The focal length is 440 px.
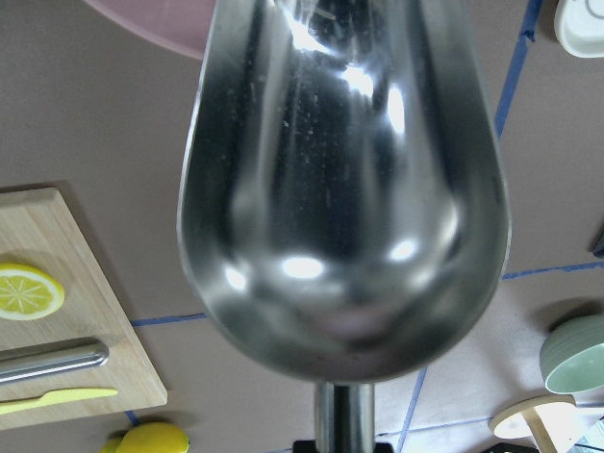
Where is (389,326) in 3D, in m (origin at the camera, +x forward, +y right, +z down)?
(0.160, 0.031, 0.036)

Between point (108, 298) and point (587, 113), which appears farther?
point (108, 298)

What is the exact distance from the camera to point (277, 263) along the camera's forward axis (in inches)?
6.68

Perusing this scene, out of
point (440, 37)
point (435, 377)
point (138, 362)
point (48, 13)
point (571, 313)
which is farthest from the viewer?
point (435, 377)

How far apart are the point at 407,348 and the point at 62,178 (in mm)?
286

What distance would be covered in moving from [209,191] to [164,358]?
38.9 centimetres

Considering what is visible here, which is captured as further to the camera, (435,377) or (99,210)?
(435,377)

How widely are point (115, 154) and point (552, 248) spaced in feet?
1.404

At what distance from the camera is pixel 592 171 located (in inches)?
15.54

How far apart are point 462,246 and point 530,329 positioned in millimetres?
486

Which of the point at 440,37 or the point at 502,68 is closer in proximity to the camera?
the point at 440,37

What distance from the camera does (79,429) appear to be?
0.598 meters

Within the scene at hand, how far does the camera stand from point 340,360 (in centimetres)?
14.7

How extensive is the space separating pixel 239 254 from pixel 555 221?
380 mm

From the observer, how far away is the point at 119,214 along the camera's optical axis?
0.358 m

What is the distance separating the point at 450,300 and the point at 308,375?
6.2cm

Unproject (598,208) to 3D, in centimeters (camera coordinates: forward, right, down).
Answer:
(42.9, 28.9, -1.8)

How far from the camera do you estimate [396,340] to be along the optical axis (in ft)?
0.514

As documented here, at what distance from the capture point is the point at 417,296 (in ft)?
0.542

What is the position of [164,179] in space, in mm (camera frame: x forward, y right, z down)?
(340, -104, -36)

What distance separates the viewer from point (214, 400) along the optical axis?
59.3 centimetres

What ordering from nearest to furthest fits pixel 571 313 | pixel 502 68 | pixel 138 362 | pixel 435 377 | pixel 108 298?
pixel 502 68
pixel 108 298
pixel 138 362
pixel 571 313
pixel 435 377

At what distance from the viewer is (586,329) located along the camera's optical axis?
0.531 m
